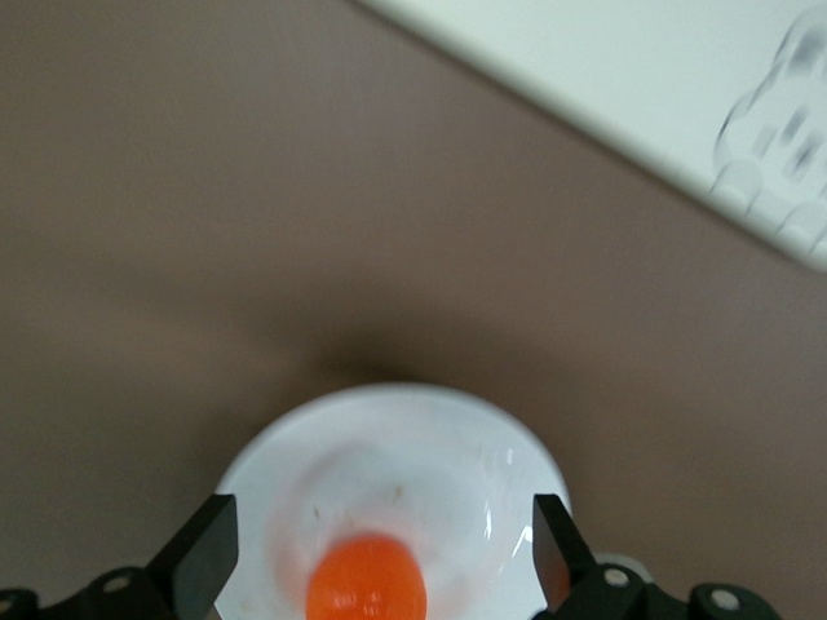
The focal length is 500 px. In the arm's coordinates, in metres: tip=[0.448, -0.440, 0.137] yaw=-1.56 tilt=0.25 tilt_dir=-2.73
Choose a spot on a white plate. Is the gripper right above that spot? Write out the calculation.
White plate: pixel (427, 465)
Where the gripper would land: (375, 340)
Gap right in the picture ~ 0.029 m
Gap up in the picture ~ -0.087 m
Picture right, in the arm's axes = (cos(yaw), sin(yaw)) = (cos(-1.56), sin(-1.56)) = (0.011, -1.000)
Picture up, in the arm's axes = (-sin(yaw), cos(yaw)) = (1.000, 0.011)
Move = gap right * picture right + gap up * picture up = 0.029 * (0.011, -1.000) + (-0.087) * (1.000, 0.011) = (-0.087, -0.030) m
Goal = tip + move = (0.448, -0.440) + (-0.087, -0.030) = (0.361, -0.470) m
Length of the move = sqrt((-0.087)**2 + (-0.030)**2) = 0.092 m
Lined up (within 0.02 m)? 0.092 >= 0.02, so no
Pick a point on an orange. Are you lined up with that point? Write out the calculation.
Orange: pixel (368, 578)
Where the gripper would land: (375, 340)
Gap right in the picture ~ -0.011 m
Gap up in the picture ~ -0.135 m
Picture right, in the arm's axes = (cos(yaw), sin(yaw)) = (cos(-1.56), sin(-1.56)) = (0.011, -1.000)
Picture up, in the arm's axes = (-sin(yaw), cos(yaw)) = (1.000, 0.011)
Move = gap right * picture right + gap up * picture up = -0.011 * (0.011, -1.000) + (-0.135) * (1.000, 0.011) = (-0.135, 0.010) m
Goal = tip + move = (0.448, -0.440) + (-0.135, 0.010) = (0.313, -0.430) m
Length of the move = sqrt((-0.135)**2 + 0.010**2) = 0.135 m
Lined up (within 0.02 m)? 0.135 >= 0.02, so no
